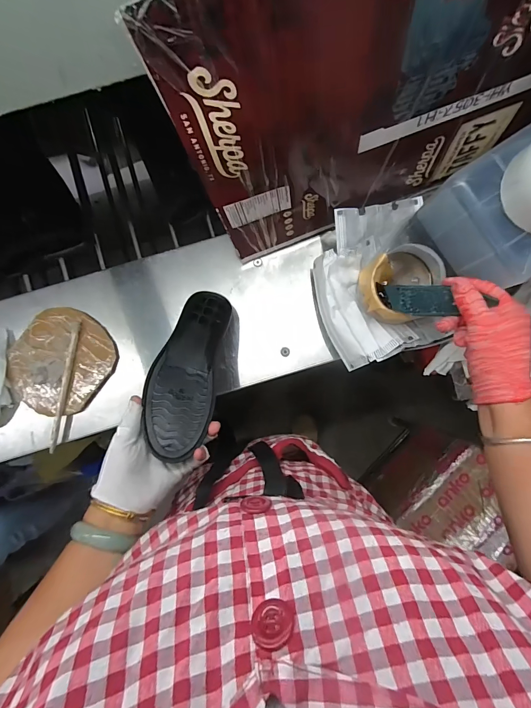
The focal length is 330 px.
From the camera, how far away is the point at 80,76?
266mm

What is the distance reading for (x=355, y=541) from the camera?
21.5 centimetres

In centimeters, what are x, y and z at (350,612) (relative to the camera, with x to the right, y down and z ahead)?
(4.9, 14.6, 18.7)

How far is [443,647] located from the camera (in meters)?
0.17

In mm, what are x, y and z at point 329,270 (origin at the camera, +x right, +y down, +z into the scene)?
(91, -118, 461)

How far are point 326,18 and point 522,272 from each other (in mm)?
280

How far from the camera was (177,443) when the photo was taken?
38.0cm

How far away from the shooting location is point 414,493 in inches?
27.74

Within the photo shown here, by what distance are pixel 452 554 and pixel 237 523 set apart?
0.15 meters

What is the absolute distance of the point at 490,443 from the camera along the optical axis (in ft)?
1.06

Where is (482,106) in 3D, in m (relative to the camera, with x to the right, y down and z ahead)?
(0.237, -0.268, 0.346)

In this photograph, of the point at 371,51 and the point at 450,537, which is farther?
the point at 450,537

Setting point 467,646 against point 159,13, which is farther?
point 159,13

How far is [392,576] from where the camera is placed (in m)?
0.20

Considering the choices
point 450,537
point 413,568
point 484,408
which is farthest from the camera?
point 450,537

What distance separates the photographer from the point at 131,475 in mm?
363

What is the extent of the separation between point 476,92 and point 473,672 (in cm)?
47.1

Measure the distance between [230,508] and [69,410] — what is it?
0.37 meters

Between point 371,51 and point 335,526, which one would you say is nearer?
point 335,526

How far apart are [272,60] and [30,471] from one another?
3.299ft

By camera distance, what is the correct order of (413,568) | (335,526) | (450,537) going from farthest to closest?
(450,537)
(335,526)
(413,568)

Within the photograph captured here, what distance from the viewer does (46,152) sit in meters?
0.58

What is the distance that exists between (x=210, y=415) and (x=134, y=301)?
25.2 cm
